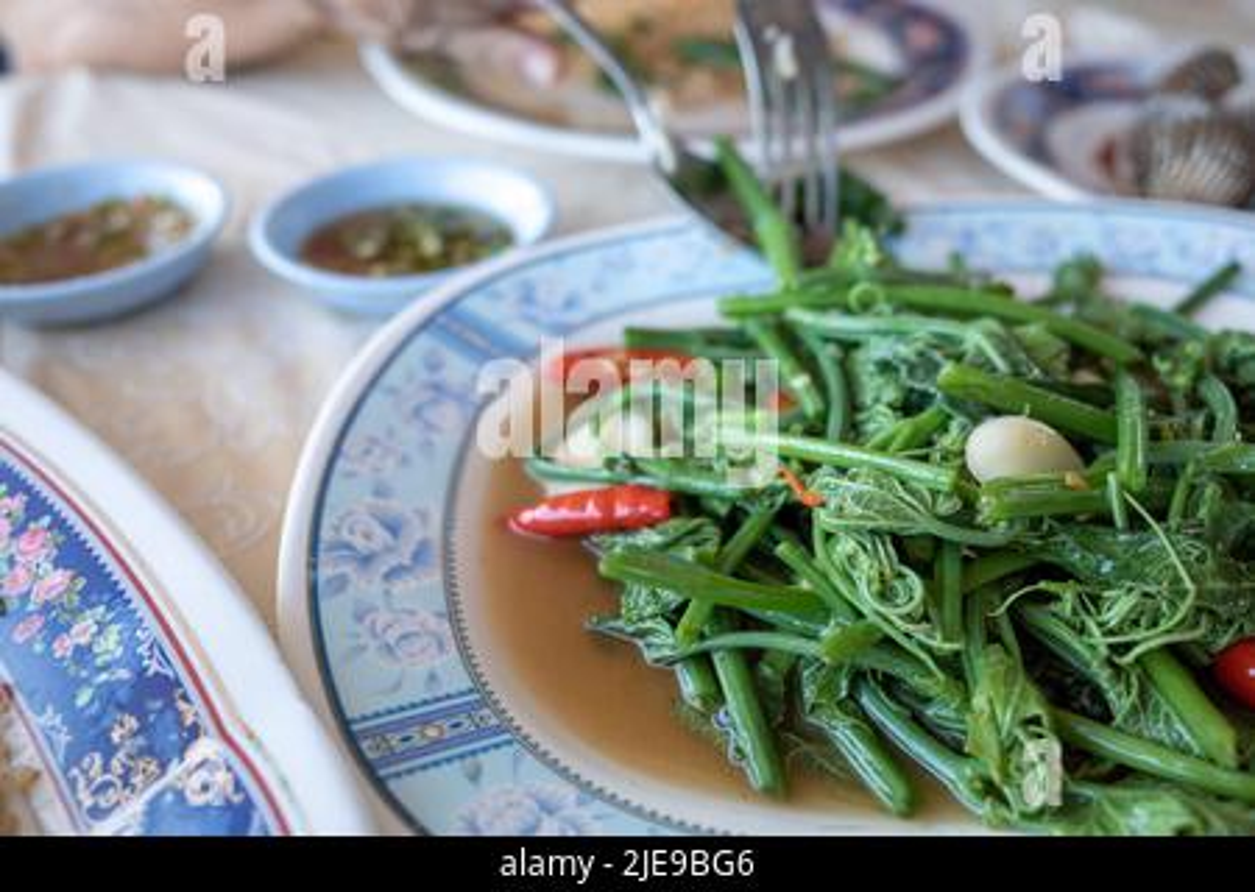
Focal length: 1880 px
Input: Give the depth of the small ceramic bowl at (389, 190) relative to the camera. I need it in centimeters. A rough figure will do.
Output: Approximately 54 centimetres.
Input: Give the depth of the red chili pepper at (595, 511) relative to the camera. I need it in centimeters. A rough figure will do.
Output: Approximately 42 centimetres.
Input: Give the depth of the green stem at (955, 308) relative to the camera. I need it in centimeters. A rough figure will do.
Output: Approximately 43 centimetres.
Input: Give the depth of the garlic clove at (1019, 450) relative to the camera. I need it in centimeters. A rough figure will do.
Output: Approximately 38 centimetres.
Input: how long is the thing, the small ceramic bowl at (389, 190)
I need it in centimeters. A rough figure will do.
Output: Approximately 8 centimetres.
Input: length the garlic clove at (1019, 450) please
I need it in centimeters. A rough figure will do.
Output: Approximately 2 centimetres.
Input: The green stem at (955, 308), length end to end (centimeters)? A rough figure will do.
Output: Approximately 10 centimetres.
